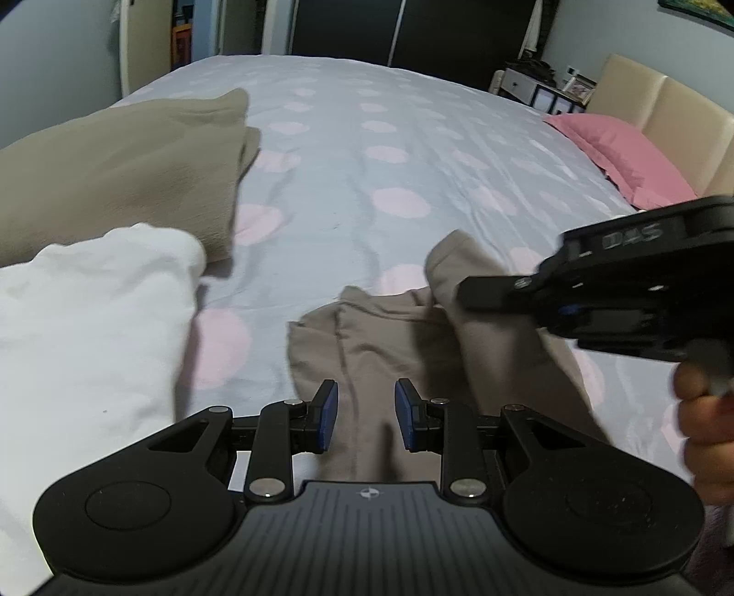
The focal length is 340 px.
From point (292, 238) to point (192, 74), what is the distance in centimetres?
100.4

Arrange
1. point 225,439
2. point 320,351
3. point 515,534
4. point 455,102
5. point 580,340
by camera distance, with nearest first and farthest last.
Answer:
point 515,534 < point 225,439 < point 580,340 < point 320,351 < point 455,102

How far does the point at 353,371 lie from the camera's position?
0.22 metres

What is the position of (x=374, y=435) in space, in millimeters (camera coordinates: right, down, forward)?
(2, 78, 200)

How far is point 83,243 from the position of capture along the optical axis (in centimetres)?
20.1

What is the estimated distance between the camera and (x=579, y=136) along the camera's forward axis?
1.02m

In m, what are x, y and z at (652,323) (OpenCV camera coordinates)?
(0.137, 0.008, 0.126)

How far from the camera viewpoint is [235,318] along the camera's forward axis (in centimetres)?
25.5

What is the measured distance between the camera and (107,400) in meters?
0.15

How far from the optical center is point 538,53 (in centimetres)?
178.0

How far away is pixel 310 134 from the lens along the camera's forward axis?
0.52m

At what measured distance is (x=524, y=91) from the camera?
1.51m

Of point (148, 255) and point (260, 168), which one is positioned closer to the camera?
point (148, 255)

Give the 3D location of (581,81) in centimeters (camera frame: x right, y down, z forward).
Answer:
(122.4, -131.0, 139.3)

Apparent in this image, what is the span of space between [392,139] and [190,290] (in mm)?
485

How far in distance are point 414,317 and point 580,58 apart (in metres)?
2.34

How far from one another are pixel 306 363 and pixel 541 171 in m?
0.70

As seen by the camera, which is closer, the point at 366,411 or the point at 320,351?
the point at 366,411

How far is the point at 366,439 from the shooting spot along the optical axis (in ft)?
0.65

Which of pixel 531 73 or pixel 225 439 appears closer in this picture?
pixel 225 439

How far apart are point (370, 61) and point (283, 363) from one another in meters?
2.39

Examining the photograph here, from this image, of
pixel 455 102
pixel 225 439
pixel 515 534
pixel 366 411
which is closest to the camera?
pixel 515 534

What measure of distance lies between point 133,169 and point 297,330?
0.23m
